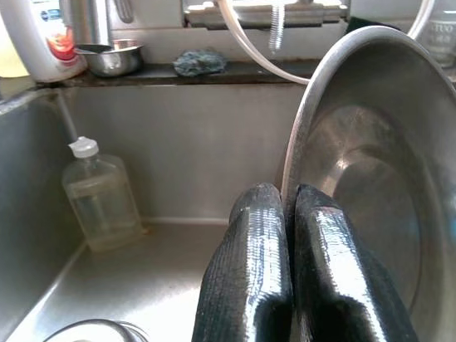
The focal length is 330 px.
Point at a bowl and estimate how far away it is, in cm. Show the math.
Position in the image: (120, 61)
Opposite edges: (88, 67), (140, 51)
Size in the image = sqrt((140 - 88)^2 + (67 - 51)^2) = 54 px
Actual size ≈ 7.3 cm
Distance = focal length * actual size / size in the image = 330 * 7.3 / 54 = 44.6 cm
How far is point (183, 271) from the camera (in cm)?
44.7
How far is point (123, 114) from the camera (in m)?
0.45
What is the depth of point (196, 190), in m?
0.50
